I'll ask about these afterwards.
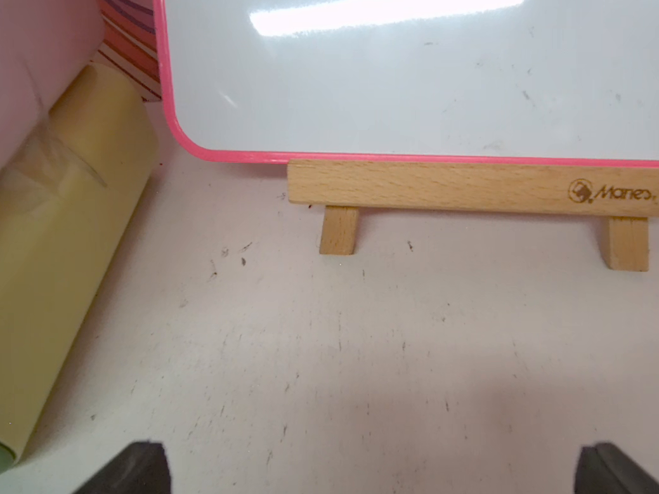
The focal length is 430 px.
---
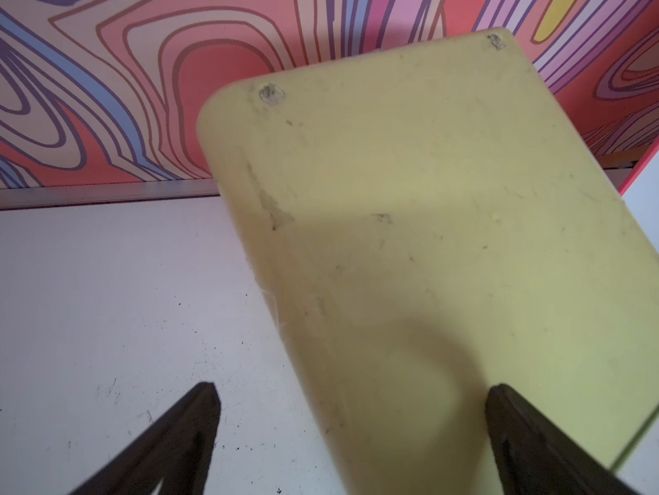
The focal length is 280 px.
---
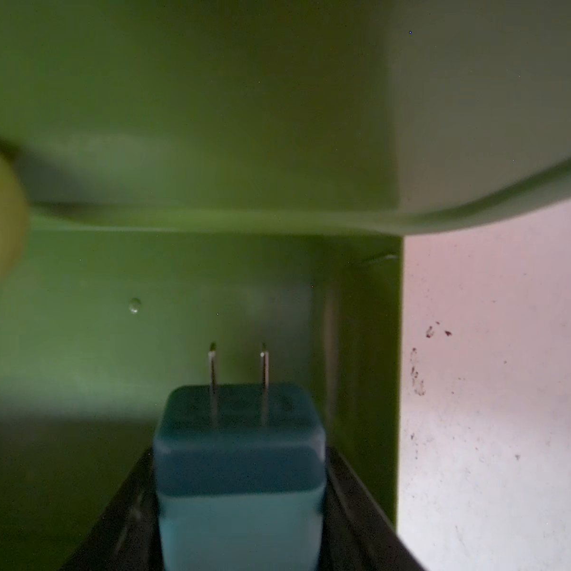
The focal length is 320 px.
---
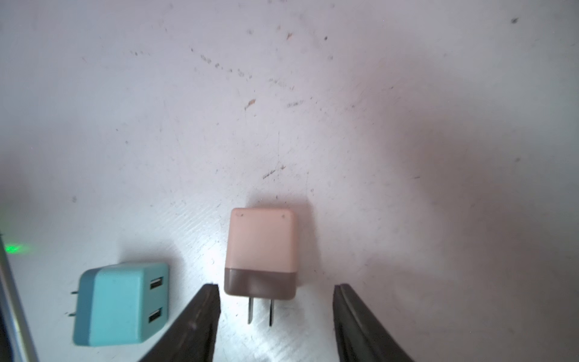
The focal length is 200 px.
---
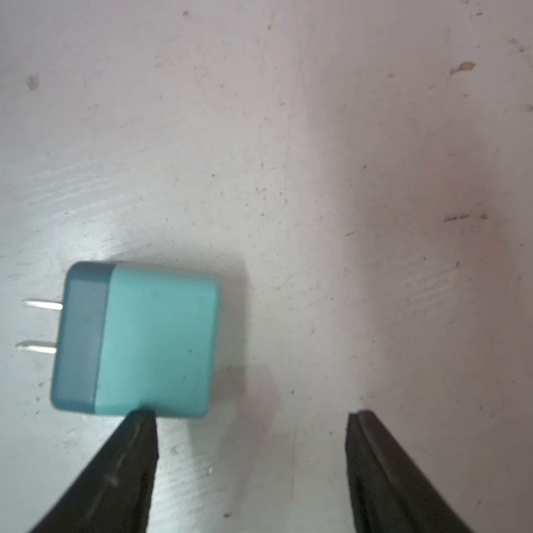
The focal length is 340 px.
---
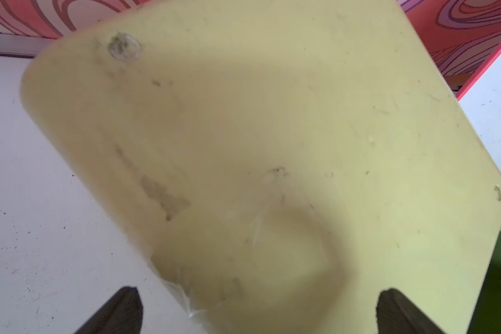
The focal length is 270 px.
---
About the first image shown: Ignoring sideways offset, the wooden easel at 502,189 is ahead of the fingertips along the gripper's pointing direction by 133 millimeters.
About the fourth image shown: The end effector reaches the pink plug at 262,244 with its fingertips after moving 12 millimeters left, 8 millimeters up and 24 millimeters forward.
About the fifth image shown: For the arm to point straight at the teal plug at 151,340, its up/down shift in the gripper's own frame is 20 millimeters up.
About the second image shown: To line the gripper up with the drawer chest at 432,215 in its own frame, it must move 47 millimeters up.
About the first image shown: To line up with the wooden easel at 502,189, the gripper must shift right.
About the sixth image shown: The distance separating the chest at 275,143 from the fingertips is 55 millimeters.
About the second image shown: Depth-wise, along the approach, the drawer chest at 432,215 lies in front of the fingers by 43 millimeters.
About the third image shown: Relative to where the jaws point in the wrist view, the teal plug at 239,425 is 26 millimeters up.
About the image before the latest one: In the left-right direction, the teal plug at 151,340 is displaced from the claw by 32 millimeters left.
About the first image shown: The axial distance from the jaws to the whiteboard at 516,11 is 160 millimeters.
